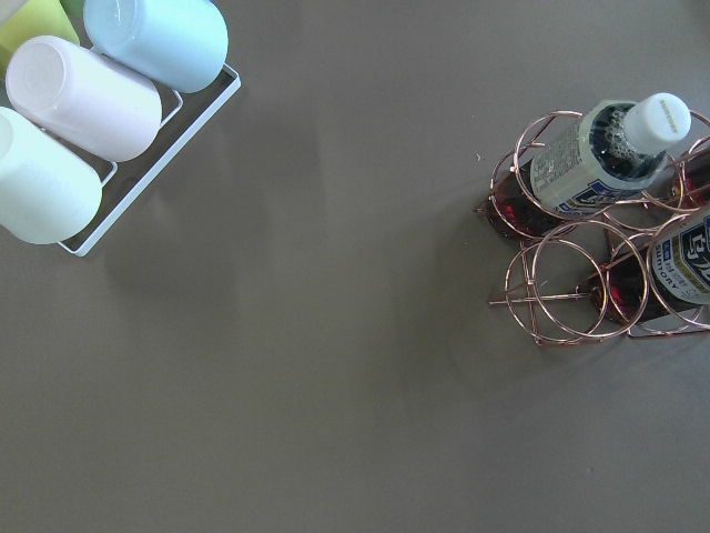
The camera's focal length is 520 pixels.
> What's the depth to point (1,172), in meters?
0.326
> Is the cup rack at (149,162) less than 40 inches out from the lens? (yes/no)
Yes.
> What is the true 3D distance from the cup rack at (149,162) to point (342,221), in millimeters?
191
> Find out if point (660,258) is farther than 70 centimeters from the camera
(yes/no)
No.
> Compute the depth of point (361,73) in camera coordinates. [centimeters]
52.0
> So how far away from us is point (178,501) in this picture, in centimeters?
43.3
